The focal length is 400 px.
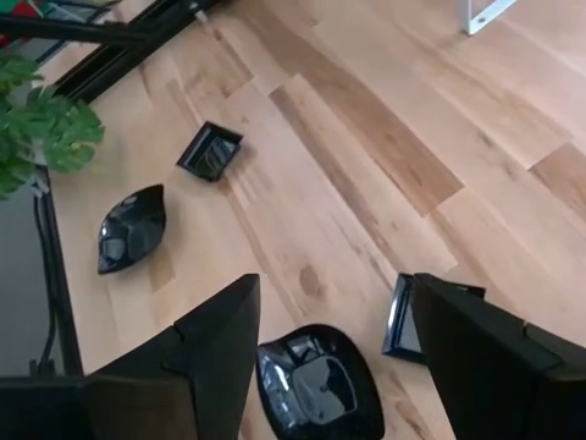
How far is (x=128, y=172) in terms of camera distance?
0.502 meters

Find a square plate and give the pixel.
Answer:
(405, 320)

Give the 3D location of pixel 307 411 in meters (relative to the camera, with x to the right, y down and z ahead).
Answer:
(0.010, 0.137, 0.281)

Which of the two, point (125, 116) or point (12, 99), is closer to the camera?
point (12, 99)

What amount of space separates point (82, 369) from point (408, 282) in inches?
13.39

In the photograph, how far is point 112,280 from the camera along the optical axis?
440 millimetres

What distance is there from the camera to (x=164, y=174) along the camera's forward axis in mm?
475

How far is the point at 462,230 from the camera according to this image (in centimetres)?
31.2

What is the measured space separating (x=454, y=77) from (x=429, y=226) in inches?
6.03

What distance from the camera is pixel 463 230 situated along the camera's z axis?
0.311 metres

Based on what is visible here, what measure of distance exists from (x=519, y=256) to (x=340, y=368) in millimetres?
157

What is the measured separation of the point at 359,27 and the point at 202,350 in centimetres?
45.7

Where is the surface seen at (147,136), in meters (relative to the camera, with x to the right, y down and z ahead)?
(-0.189, -0.109, 0.517)

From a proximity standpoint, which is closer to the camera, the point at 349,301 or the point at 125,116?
the point at 349,301

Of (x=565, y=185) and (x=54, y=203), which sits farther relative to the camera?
(x=54, y=203)

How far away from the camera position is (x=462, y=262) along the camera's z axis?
0.302m

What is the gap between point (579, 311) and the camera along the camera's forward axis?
26.0cm

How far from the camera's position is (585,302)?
0.260 meters
